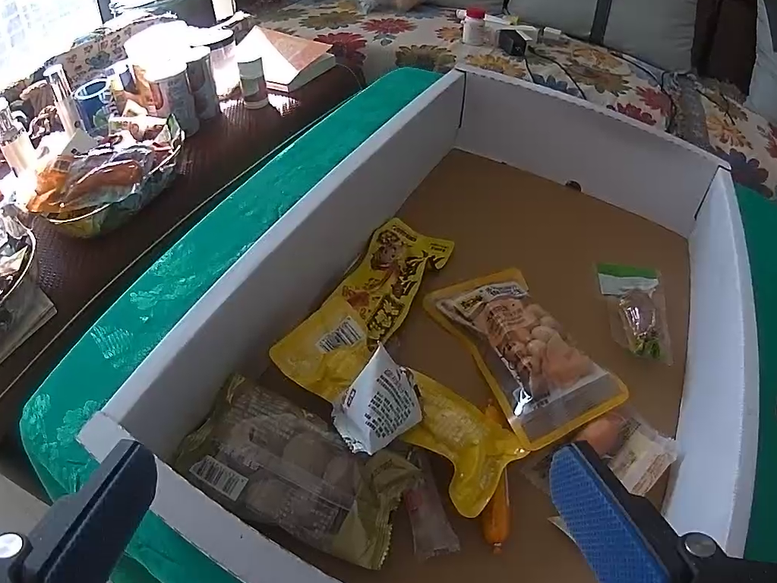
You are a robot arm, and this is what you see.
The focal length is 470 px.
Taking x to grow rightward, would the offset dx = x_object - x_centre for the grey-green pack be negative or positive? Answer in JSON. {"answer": "negative"}
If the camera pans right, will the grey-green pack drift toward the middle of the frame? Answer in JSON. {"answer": "no"}
